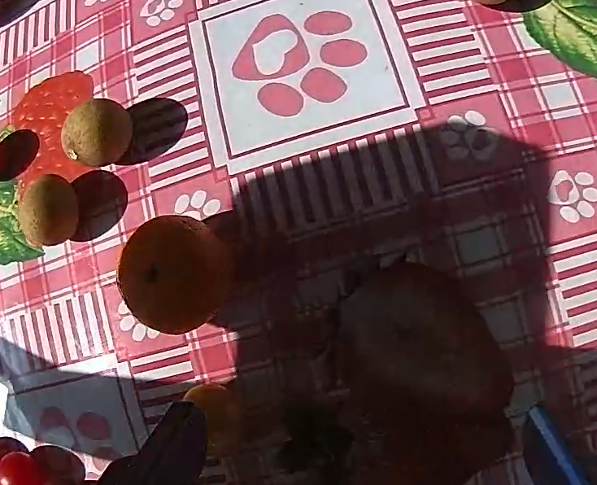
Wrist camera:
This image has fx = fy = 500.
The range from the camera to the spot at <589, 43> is 6.1 inches.
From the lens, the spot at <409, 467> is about 5.8 inches away.
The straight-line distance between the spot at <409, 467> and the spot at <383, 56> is 5.6 inches.
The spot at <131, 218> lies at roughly 7.0 inches from the camera.
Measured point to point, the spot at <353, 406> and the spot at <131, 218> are 4.1 inches apart.
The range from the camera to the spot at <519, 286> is 5.9 inches.
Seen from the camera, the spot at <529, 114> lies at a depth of 6.1 inches.
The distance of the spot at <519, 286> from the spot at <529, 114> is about 2.4 inches.
